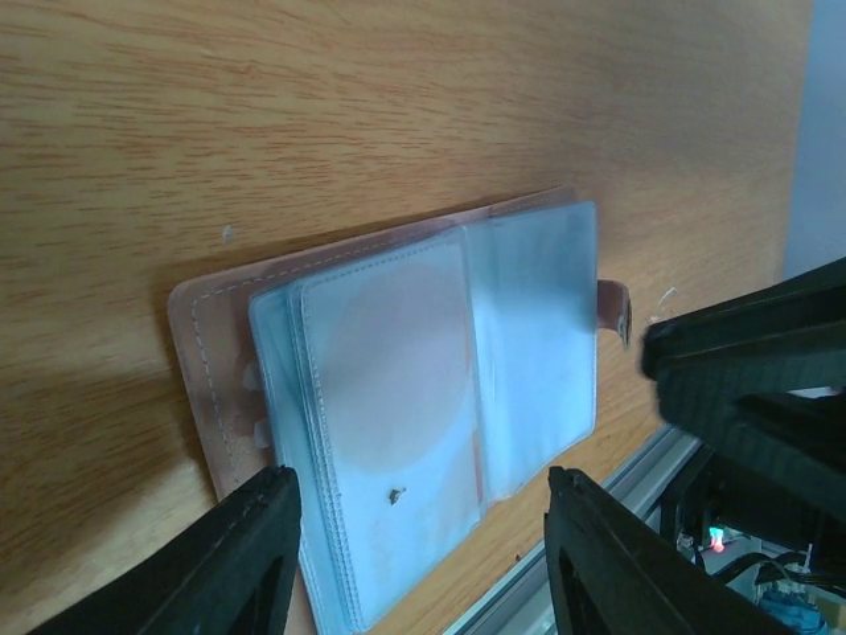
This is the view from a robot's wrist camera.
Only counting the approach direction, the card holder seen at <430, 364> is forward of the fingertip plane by 4.9 cm.
